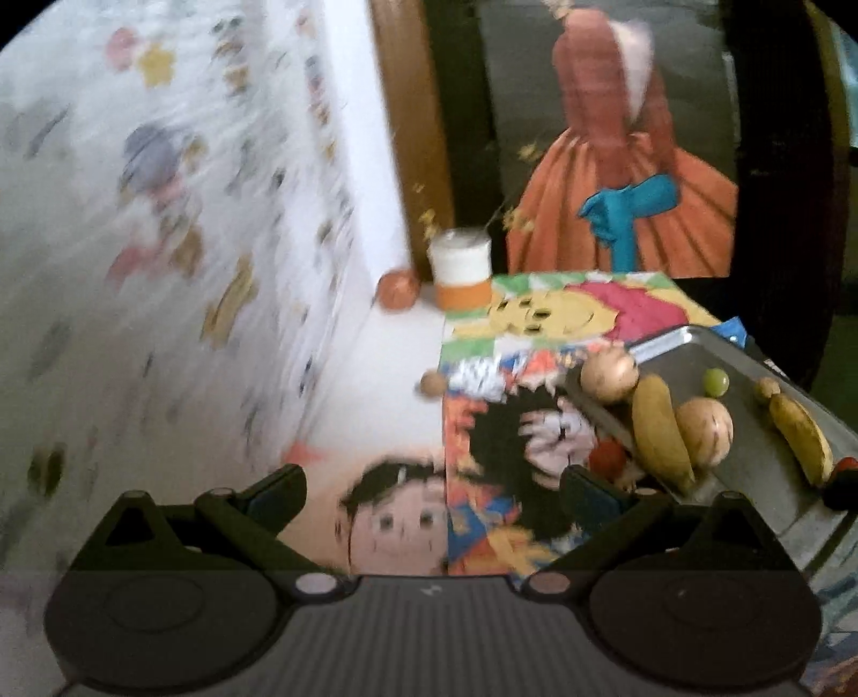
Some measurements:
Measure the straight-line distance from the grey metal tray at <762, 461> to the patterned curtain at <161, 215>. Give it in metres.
approx 0.427 m
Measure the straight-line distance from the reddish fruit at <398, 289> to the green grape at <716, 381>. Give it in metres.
approx 0.426 m
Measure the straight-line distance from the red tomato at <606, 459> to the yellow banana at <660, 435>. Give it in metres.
approx 0.042 m
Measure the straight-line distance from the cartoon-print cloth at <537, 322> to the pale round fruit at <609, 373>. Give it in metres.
approx 0.203 m
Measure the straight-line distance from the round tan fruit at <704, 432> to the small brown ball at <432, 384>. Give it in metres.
approx 0.243 m
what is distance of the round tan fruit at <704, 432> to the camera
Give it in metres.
0.231 m.
